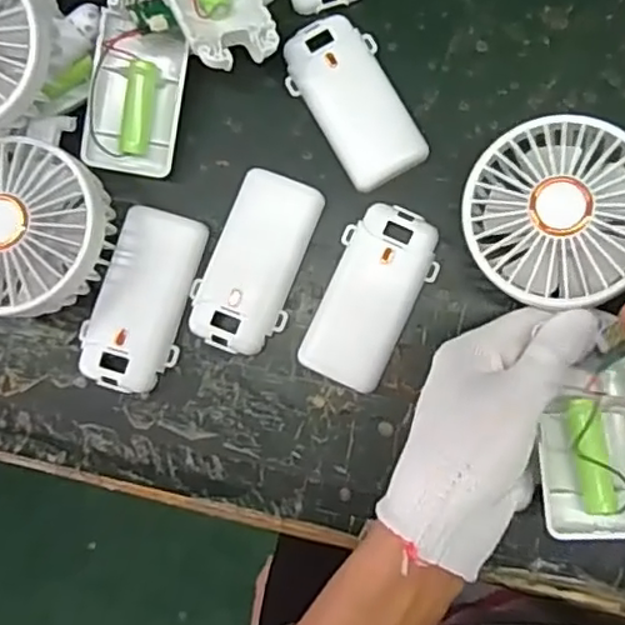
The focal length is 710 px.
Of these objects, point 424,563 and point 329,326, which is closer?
point 424,563

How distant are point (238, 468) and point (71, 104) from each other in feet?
0.699

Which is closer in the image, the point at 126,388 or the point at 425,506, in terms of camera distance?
the point at 425,506

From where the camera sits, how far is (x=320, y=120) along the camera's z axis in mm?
376

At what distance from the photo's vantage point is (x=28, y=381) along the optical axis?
39.8 cm

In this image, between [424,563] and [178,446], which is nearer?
[424,563]

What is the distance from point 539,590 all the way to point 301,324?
17.8cm

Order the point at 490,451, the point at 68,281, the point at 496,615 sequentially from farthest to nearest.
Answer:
1. the point at 496,615
2. the point at 68,281
3. the point at 490,451

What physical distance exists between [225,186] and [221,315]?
0.228 feet

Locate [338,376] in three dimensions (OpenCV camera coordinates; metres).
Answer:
(0.014, 0.032, 0.369)

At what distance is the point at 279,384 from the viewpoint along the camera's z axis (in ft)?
1.247

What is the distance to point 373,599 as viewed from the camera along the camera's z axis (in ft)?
0.983

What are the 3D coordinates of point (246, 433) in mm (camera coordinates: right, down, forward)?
(-33, 61, 381)

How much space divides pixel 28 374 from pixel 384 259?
19.8cm

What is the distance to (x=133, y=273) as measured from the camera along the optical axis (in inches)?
15.03

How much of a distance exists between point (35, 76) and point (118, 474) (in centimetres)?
20.2

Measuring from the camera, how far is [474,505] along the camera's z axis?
289 millimetres

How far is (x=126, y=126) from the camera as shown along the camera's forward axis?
1.244 feet

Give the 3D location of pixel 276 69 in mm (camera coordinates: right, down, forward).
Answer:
(-19, -133, 382)

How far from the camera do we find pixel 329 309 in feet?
1.215

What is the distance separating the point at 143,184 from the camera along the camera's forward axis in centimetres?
39.5

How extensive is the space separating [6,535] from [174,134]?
3.316 feet

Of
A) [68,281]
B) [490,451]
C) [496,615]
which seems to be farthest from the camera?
[496,615]
